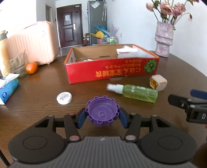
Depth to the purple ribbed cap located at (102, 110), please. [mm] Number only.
150
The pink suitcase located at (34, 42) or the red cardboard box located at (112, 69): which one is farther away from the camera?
pink suitcase
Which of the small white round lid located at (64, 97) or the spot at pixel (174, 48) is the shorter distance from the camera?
small white round lid located at (64, 97)
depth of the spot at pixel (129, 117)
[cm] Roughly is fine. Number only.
11
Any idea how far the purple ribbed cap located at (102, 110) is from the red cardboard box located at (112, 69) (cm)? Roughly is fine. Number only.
17
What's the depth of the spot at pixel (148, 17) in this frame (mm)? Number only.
835
